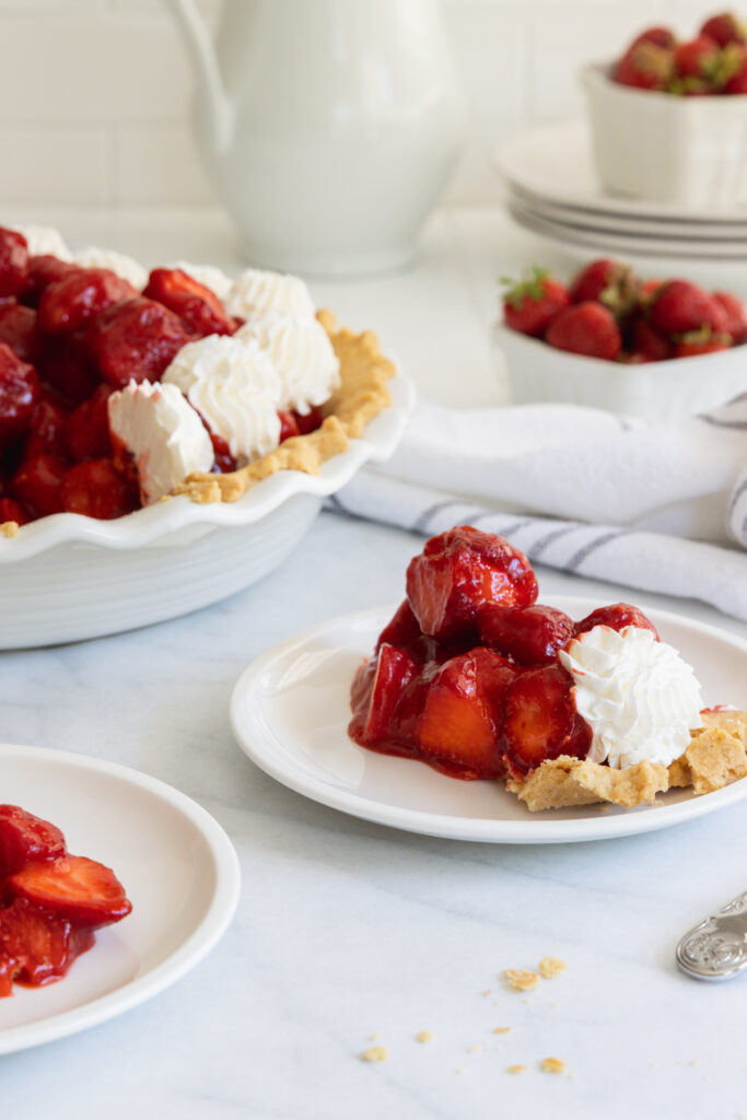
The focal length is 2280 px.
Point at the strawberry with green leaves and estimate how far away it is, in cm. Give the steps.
Location: (533, 302)
Endpoints: (506, 325), (557, 281)
Size in the image = sqrt((557 - 506)^2 + (325 - 281)^2) = 67 px
Physical size: about 3.3 cm
Distance from the camera = focal length * physical size / size in the image = 2280 * 3.3 / 67 = 112.3 cm
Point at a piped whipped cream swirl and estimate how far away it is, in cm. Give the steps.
Location: (633, 696)
Endpoints: (588, 631), (677, 757)
Size in the image = sqrt((677 - 588)^2 + (757 - 631)^2) = 154 px
Physical size: about 4.9 cm
Distance from the camera = focal length * physical size / size in the image = 2280 * 4.9 / 154 = 72.5 cm
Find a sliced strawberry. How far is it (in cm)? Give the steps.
Location: (466, 580)
Endpoints: (410, 602), (525, 557)
Size in the image = sqrt((525 - 410)^2 + (602 - 557)^2) = 123 px
Physical size: about 4.2 cm
Distance from the camera = focal length * physical size / size in the image = 2280 * 4.2 / 123 = 77.9 cm
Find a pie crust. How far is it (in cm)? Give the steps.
Location: (334, 427)
Endpoints: (193, 501), (385, 358)
Size in the image = sqrt((385 - 193)^2 + (501 - 358)^2) = 239 px
Physical size: about 9.5 cm
Distance from the camera = focal length * physical size / size in the image = 2280 * 9.5 / 239 = 90.6 cm
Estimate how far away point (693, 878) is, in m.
0.71
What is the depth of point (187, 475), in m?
0.83
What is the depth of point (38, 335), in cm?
89.6
